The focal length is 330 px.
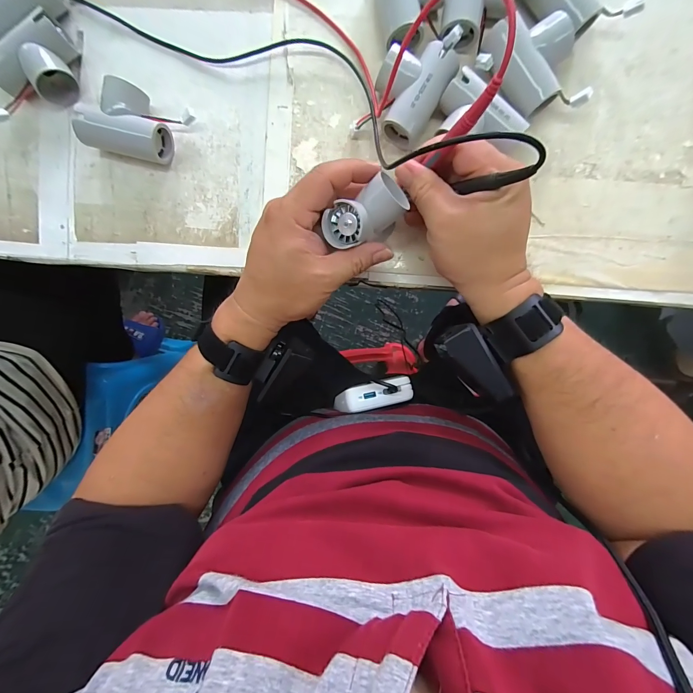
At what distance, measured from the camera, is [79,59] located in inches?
12.31

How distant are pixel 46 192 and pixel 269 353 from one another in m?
0.277

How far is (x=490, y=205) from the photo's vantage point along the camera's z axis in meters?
0.225

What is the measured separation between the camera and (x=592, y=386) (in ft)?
0.770

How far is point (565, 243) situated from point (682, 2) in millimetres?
228

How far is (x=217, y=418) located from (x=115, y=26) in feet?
1.254

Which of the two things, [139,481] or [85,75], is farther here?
[85,75]

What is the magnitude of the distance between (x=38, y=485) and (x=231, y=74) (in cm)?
67.1

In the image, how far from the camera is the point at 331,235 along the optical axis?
10.23 inches

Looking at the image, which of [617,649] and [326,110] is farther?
[326,110]

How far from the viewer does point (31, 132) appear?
320 mm

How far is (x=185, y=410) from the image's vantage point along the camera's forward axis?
0.906 feet

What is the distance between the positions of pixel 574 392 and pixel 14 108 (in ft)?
1.785

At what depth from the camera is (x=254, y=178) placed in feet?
1.031

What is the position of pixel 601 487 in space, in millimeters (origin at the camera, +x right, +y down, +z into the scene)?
(183, 101, 236)

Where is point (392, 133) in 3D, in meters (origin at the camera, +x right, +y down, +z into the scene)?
(0.042, -0.195, 0.302)

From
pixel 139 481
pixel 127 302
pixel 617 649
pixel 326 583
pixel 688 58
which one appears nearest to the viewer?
pixel 617 649

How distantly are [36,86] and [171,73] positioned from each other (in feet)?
0.380

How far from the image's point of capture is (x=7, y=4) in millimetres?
283

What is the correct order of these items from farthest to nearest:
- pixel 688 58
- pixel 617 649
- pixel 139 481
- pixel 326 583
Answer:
pixel 688 58
pixel 139 481
pixel 326 583
pixel 617 649

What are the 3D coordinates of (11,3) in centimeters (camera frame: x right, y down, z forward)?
(-28.8, -29.5, 28.3)

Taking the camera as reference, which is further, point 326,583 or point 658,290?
point 658,290

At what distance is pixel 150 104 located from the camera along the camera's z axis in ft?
1.023
